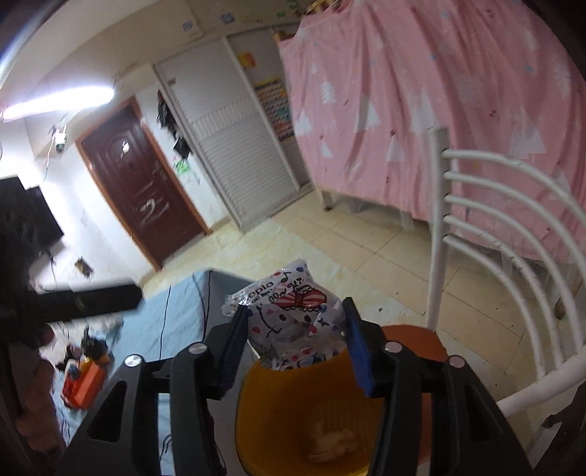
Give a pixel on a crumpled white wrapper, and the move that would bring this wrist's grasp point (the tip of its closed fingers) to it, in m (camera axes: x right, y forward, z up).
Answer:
[289,304], offset (-0.003, -0.011, 0.007)

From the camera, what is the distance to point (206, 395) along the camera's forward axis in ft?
0.209

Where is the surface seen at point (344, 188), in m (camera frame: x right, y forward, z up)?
(0.357, 1.520, 0.433)

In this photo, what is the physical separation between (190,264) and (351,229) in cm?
171.2

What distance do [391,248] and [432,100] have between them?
2.933 feet

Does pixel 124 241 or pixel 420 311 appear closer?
pixel 420 311

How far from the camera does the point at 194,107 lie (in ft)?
5.238

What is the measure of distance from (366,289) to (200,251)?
1.929 m

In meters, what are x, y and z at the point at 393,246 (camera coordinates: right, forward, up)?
(0.618, 1.308, 0.024)

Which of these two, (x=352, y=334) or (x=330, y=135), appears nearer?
(x=352, y=334)

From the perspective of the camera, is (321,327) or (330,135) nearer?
(321,327)

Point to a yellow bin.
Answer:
[249,403]

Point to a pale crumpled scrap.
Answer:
[332,445]

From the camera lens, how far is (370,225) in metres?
1.558

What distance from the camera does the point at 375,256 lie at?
4.300 ft

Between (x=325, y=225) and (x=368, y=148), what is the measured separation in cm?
77.5

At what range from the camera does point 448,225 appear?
0.998 feet

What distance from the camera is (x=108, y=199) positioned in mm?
1906

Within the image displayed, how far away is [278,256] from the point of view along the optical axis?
1.725 m

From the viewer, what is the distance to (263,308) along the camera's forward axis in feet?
0.386

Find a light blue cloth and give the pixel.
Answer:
(176, 304)
